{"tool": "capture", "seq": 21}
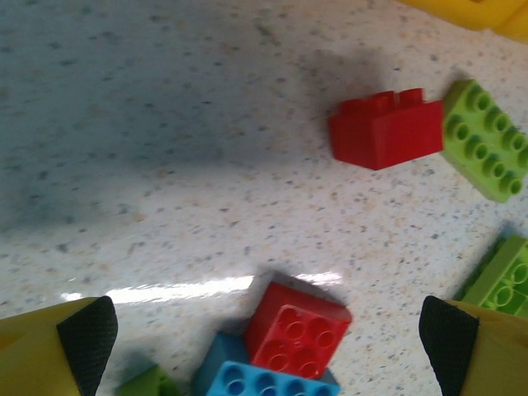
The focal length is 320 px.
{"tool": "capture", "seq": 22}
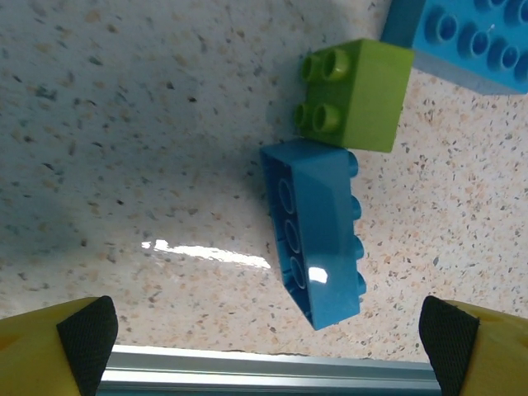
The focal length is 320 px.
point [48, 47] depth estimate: 0.093 metres
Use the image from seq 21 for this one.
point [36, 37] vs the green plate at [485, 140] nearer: point [36, 37]
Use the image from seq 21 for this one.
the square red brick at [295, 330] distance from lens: 0.137 metres
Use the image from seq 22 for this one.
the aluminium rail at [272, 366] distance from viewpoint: 0.154 metres
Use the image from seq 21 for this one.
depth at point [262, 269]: 0.148 metres
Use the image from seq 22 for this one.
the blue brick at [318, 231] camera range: 0.104 metres
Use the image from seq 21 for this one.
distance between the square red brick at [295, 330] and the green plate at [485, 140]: 0.127 metres
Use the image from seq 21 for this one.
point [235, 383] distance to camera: 0.138 metres
